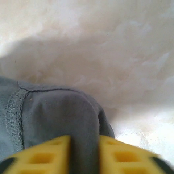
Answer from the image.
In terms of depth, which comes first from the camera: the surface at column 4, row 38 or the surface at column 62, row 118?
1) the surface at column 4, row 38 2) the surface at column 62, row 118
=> 2
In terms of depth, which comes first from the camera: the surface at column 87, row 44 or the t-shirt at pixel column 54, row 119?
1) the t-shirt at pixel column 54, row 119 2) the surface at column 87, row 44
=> 1
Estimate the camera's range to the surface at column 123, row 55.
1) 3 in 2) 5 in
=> 2
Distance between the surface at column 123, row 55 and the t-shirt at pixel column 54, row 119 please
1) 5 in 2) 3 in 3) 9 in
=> 2
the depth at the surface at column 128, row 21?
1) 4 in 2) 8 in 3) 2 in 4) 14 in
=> 1
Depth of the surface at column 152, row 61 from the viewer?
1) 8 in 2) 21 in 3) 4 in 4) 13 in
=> 3
